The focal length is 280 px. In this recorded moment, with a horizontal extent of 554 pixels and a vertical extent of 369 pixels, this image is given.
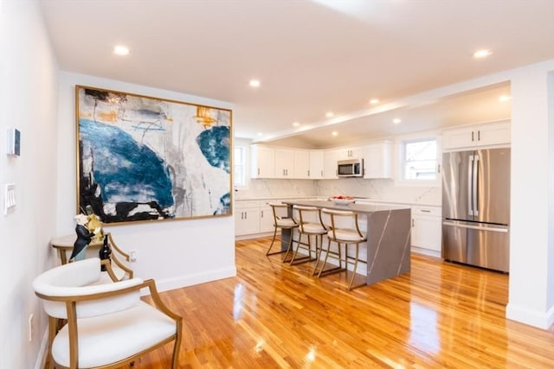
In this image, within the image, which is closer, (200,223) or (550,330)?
(550,330)

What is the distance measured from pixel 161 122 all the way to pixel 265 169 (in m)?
3.54

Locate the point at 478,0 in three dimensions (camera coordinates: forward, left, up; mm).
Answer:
(1671, -1206, 1105)

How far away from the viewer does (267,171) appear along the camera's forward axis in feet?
21.7

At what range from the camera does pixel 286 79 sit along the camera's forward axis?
2.96m

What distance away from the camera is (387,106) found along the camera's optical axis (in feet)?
12.1

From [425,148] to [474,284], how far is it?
106 inches

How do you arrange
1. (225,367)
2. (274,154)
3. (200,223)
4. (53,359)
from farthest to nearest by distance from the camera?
1. (274,154)
2. (200,223)
3. (225,367)
4. (53,359)

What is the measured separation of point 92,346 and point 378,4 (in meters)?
2.48

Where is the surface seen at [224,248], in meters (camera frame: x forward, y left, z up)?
(3.80, 0.71, -0.87)

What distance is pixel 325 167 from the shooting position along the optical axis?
280 inches

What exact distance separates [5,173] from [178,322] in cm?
112

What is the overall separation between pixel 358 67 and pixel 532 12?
1215 mm

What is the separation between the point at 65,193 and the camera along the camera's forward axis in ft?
8.99

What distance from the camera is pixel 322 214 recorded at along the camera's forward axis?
4348 mm

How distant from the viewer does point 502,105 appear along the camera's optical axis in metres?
3.94

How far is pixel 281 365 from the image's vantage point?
195 centimetres

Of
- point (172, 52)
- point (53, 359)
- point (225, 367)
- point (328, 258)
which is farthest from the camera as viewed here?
point (328, 258)

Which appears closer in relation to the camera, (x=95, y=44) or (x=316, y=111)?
(x=95, y=44)

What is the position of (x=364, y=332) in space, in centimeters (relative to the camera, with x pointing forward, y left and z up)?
(238, -75, -126)

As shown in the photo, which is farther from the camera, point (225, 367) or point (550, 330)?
point (550, 330)

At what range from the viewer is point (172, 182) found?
3309 millimetres

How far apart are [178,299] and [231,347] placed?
1.16m
